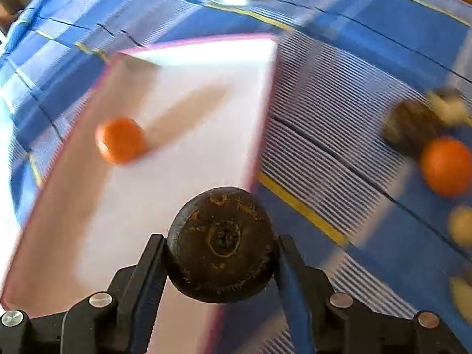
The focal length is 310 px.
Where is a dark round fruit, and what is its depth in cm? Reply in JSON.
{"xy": [222, 240], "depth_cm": 10.7}
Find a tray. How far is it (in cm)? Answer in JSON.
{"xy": [197, 97], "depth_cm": 28.4}
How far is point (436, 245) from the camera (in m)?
0.16
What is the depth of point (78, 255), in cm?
22.8
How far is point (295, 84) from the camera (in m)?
0.26
